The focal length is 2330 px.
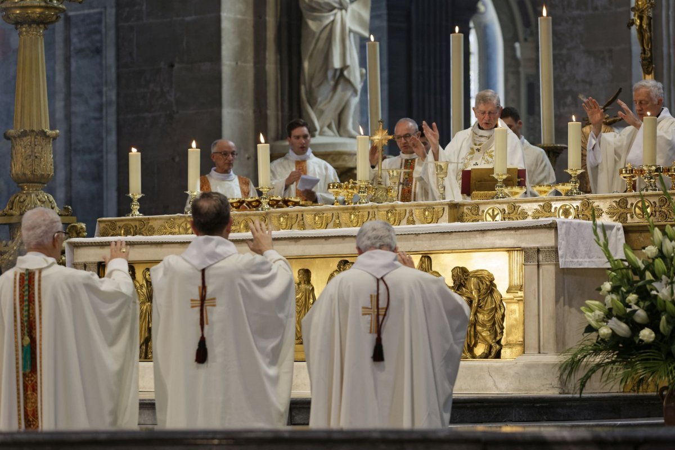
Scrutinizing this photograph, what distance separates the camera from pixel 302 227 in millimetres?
14479

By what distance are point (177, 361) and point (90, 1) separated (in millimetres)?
15469

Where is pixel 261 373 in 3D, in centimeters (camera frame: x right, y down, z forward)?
(-35, 68, 1067)

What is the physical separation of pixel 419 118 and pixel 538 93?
5177 mm

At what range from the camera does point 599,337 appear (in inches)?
411

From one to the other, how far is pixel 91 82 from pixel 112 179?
1.11 metres

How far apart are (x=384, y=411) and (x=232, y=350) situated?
74 centimetres

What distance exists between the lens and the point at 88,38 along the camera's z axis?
2591cm

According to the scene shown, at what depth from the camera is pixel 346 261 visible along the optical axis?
1409 cm

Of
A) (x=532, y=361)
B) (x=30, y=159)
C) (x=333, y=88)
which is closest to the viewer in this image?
(x=532, y=361)

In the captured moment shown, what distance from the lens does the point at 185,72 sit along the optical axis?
76.7 feet

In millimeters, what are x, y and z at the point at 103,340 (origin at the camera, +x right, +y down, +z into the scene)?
(-1098, 542, 10921)

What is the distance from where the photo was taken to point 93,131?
26.1 metres

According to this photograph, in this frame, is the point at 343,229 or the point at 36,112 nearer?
the point at 343,229

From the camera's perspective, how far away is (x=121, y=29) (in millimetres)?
24356

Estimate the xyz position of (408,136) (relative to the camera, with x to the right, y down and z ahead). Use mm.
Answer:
(469, -589, 15481)

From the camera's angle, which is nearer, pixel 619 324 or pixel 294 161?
pixel 619 324

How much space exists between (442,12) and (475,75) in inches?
218

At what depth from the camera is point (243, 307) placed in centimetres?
1063

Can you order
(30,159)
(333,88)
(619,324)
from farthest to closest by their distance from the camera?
(333,88) > (30,159) > (619,324)

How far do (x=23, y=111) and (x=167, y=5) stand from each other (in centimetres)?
557

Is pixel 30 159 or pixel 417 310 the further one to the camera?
pixel 30 159

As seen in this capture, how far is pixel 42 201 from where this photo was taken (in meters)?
18.2
